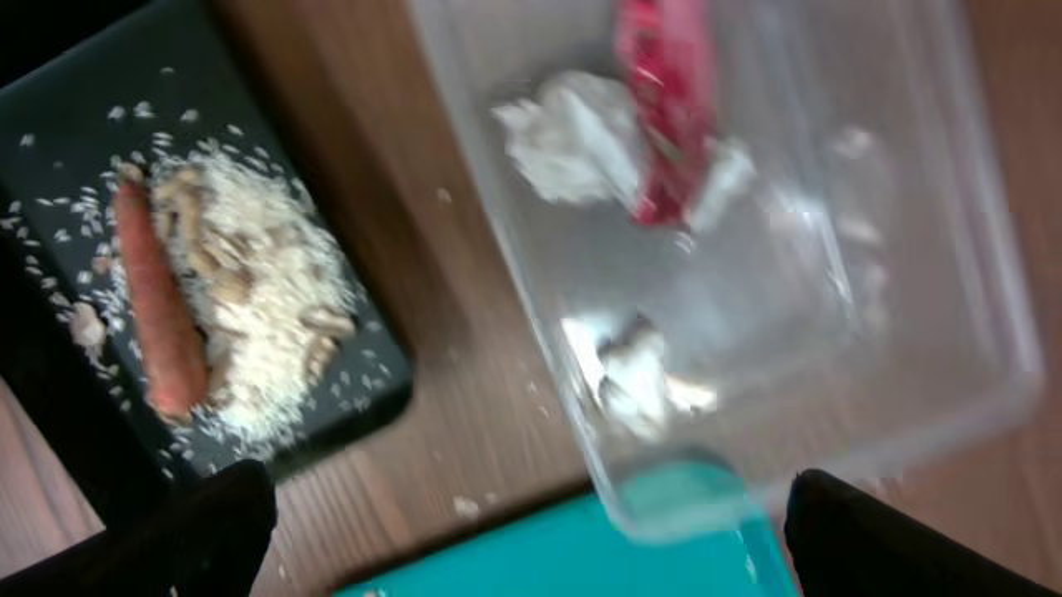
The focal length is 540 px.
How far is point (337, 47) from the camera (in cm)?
29.3
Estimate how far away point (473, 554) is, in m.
0.328
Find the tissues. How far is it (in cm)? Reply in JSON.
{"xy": [565, 141], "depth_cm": 26.3}
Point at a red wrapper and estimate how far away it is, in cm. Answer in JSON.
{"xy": [666, 83], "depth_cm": 24.8}
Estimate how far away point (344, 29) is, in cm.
29.2
